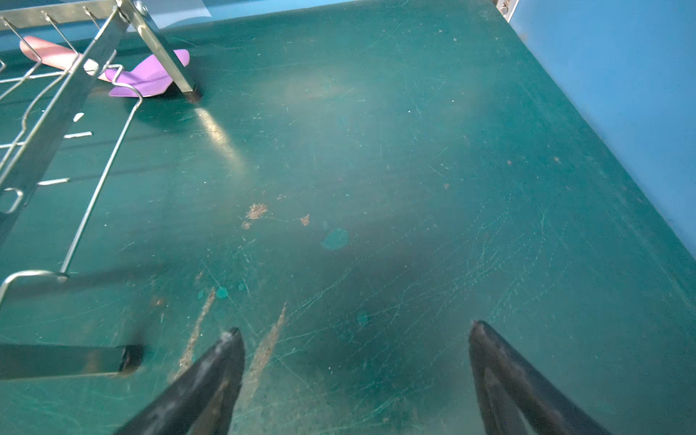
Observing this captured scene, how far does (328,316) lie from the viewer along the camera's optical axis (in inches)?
6.26

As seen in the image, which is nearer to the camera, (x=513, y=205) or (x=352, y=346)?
(x=352, y=346)

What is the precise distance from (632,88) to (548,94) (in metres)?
0.071

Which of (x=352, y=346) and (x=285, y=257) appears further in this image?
(x=285, y=257)

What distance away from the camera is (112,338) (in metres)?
0.158

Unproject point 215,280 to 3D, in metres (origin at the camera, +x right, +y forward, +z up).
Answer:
(-0.095, 0.172, -0.053)

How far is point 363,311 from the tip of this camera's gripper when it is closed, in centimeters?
6.9

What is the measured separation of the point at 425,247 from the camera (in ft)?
0.582

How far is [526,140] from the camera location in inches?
8.53

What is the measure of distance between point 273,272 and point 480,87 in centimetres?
25.5

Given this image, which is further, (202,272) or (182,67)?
(182,67)

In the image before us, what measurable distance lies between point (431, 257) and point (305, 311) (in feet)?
0.306

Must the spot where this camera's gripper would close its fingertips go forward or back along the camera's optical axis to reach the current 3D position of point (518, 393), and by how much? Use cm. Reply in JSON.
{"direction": "back", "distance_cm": 2.3}

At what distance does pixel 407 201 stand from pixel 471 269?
2.51 inches

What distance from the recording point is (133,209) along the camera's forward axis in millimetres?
200

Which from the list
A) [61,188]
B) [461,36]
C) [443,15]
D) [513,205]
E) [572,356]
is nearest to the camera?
[572,356]

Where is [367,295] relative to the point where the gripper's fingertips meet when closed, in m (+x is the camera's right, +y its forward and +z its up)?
(0.012, 0.070, -0.010)

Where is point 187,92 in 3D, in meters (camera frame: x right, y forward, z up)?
(-0.167, 0.250, 0.103)

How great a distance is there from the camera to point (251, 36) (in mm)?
310

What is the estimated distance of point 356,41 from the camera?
0.971 ft

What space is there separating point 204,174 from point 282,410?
0.176 m

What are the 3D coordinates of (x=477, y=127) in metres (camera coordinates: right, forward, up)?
(0.117, 0.226, 0.063)

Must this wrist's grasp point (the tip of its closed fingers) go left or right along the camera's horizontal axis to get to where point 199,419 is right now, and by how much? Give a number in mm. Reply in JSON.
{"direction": "left", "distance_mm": 46}

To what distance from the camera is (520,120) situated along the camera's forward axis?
0.227 meters

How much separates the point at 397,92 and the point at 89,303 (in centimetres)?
29.7

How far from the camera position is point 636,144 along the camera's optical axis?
22.0cm

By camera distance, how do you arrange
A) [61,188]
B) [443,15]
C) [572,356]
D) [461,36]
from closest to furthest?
1. [572,356]
2. [61,188]
3. [461,36]
4. [443,15]
